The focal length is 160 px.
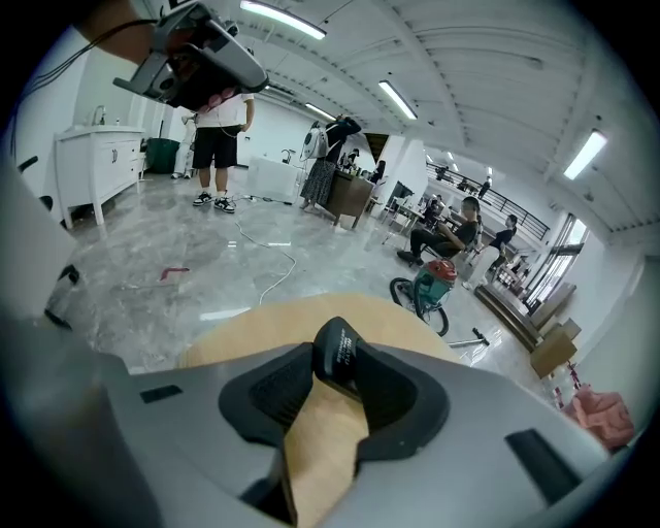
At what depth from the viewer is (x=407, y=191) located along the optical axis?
15.094 ft

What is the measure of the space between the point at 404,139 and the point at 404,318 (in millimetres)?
5387

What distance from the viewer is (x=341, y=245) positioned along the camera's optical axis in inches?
68.16

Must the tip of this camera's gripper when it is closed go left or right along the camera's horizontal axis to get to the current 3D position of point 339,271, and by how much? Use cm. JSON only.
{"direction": "right", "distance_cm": 6.5}

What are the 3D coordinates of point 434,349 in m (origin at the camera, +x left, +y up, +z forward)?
(-0.213, -0.172, 0.269)

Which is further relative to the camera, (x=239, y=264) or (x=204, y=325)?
(x=239, y=264)

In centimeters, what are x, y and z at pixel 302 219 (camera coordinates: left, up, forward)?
(40.4, 63.8, 201.9)

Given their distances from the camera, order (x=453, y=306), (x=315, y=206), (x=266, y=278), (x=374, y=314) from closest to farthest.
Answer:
1. (x=374, y=314)
2. (x=266, y=278)
3. (x=453, y=306)
4. (x=315, y=206)

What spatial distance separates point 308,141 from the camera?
188.2 centimetres

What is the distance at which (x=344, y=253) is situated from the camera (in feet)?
5.277

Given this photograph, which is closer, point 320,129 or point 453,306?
point 453,306

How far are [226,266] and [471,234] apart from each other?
2352 millimetres

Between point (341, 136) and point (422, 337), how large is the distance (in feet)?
8.162

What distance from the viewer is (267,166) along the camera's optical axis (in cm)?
242.9

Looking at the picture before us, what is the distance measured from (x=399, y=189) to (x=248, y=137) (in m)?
5.326

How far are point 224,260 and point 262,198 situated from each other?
1.687 m

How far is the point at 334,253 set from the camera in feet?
4.990

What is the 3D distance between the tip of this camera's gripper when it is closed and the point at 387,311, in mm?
249

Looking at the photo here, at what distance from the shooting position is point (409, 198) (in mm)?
2137

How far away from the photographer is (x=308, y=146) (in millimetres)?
1892

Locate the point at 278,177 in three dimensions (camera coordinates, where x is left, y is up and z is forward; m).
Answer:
(1.027, 1.695, 2.652)

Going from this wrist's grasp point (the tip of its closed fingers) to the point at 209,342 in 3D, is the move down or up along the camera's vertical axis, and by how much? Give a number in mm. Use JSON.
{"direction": "down", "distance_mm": 38}

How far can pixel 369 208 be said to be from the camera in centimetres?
459.7

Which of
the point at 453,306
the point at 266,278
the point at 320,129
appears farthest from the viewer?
the point at 320,129

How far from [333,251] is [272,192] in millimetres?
2067

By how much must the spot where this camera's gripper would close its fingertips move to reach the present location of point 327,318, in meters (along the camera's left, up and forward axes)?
(0.002, -0.032, 0.144)

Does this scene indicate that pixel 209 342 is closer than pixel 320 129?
Yes
